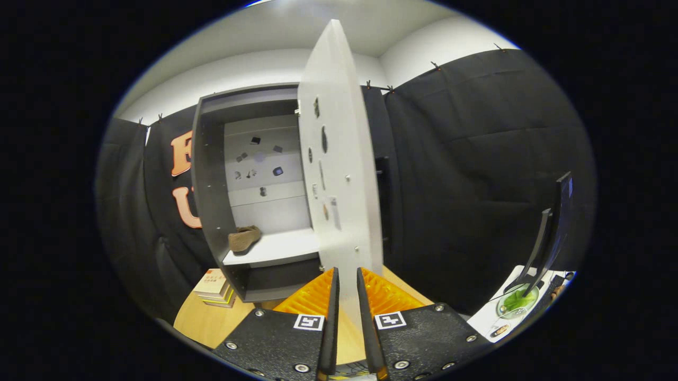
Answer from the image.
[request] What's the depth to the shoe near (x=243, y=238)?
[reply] 47.5 centimeters
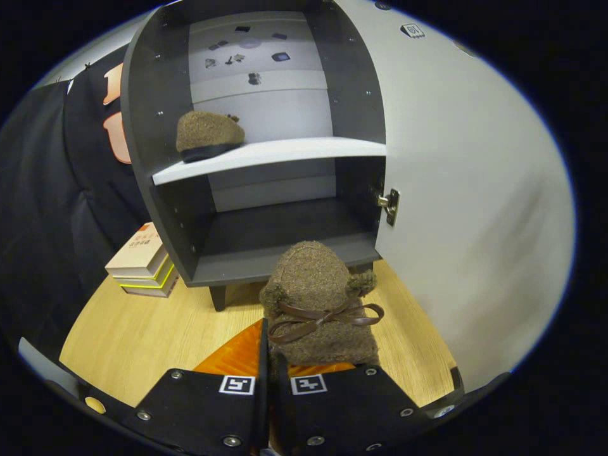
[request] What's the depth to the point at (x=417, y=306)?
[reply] 34.6 centimeters
